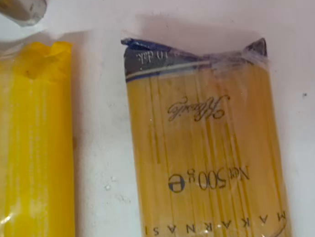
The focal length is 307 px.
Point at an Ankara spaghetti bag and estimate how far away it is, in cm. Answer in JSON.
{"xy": [211, 160], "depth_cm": 17.3}
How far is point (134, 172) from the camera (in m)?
0.197
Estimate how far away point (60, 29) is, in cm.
21.1
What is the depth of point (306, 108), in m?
0.191
